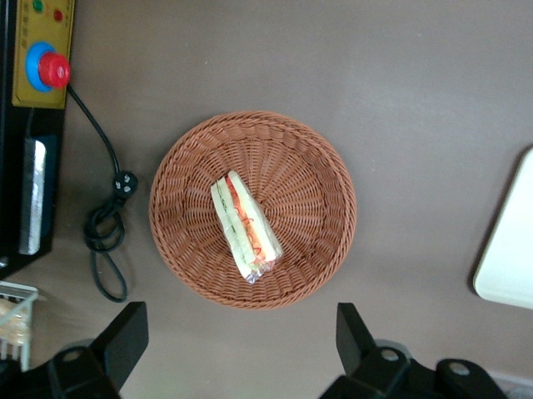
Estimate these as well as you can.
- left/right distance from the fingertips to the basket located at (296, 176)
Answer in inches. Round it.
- Right: 2 inches
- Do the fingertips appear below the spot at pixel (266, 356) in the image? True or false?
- False
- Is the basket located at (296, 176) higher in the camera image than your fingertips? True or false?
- True
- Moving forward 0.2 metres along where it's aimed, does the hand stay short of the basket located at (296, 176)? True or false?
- True
